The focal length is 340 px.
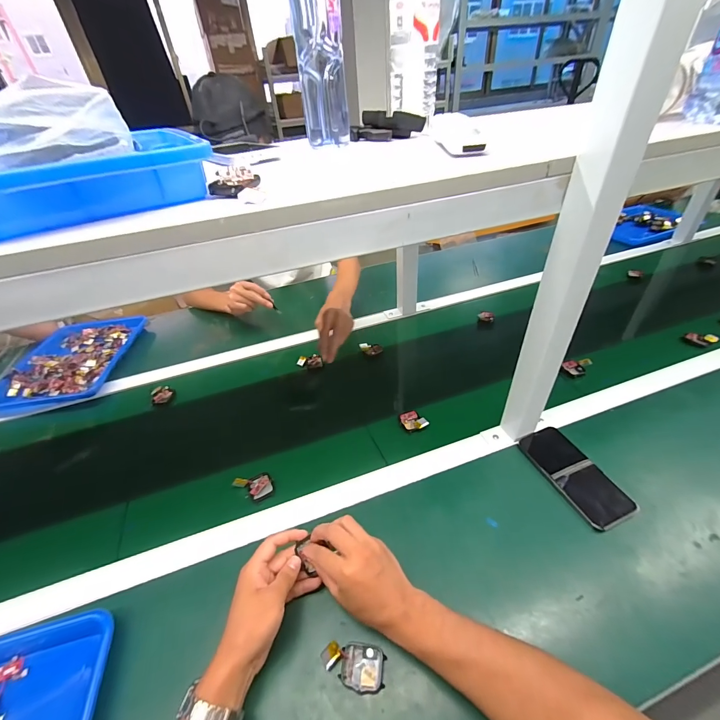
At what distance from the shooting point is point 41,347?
84.6 cm

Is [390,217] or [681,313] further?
[681,313]

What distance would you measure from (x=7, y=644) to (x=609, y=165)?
82.3 cm

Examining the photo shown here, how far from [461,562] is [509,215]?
0.421 meters

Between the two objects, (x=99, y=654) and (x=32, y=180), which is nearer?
(x=32, y=180)

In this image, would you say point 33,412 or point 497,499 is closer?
point 497,499

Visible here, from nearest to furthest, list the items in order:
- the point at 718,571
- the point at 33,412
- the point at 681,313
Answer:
the point at 718,571, the point at 33,412, the point at 681,313

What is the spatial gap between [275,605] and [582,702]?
29.0 cm

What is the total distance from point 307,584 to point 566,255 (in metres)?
0.490

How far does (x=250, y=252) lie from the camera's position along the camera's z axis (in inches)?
11.81

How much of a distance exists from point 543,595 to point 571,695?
0.396ft

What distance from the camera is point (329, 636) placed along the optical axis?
39.2 centimetres

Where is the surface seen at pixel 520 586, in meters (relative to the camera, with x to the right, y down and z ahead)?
(0.197, 0.277, 0.418)

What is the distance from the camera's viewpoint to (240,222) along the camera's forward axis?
0.276m

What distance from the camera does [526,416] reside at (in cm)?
52.8

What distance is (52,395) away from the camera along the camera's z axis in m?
0.722

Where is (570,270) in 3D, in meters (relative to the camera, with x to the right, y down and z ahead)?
(0.235, -0.100, 0.381)

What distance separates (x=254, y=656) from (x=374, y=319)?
705 mm

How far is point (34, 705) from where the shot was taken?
364 millimetres

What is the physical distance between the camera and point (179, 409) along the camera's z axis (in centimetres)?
71.2

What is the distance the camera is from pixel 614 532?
0.450 metres

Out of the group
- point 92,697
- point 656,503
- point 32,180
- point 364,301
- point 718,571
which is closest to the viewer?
point 32,180

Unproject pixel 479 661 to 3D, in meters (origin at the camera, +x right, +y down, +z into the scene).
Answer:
(0.114, 0.287, 0.325)
